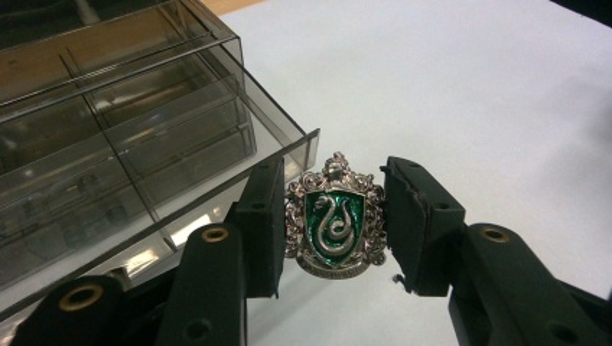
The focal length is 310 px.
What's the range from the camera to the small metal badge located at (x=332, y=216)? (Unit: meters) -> 0.095 meters
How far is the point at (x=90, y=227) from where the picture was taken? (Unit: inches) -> 7.7 inches
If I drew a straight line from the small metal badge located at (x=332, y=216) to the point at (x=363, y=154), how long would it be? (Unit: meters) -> 0.169 meters
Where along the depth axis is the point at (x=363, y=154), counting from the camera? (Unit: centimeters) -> 25.7 centimeters
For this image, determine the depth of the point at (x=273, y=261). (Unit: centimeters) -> 7.8 centimeters
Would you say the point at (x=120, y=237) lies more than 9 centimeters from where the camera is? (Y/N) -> Y
